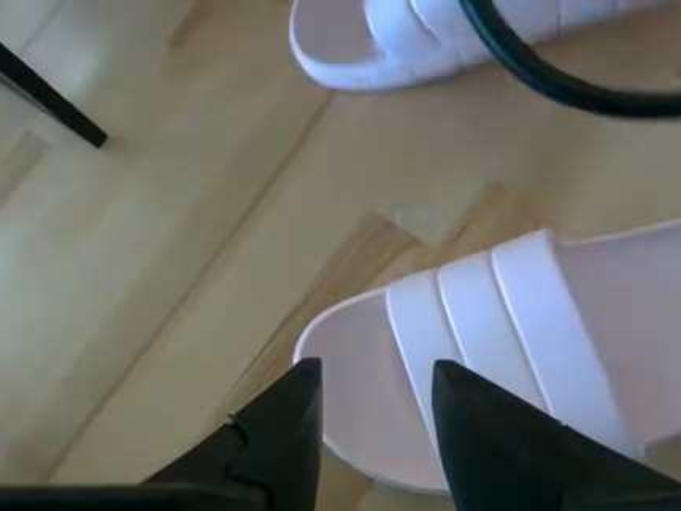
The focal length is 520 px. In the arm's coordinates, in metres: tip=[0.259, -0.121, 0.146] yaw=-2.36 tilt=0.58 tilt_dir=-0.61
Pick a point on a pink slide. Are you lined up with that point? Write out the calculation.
Pink slide: pixel (572, 341)
Spot straight below the gripper: (388, 392)
Gap right in the picture: about 0.069 m
Gap up in the picture: about 0.017 m
Picture right, in the arm's axes = (cos(yaw), sin(yaw)) = (cos(-2.36), sin(-2.36)) = (-0.710, -0.704)
Picture up, in the arm's axes = (-sin(yaw), cos(yaw)) = (0.704, -0.710)
Move = gap right * picture right + gap up * picture up = 0.069 * (-0.710, -0.704) + 0.017 * (0.704, -0.710) = (-0.037, -0.061) m
New position = tip + move = (0.259, -0.121) + (-0.037, -0.061) = (0.222, -0.182) m
Length of the move = sqrt((-0.037)^2 + (-0.061)^2) = 0.071 m
Lined up (within 0.02 m)? 0.071 >= 0.02, so no
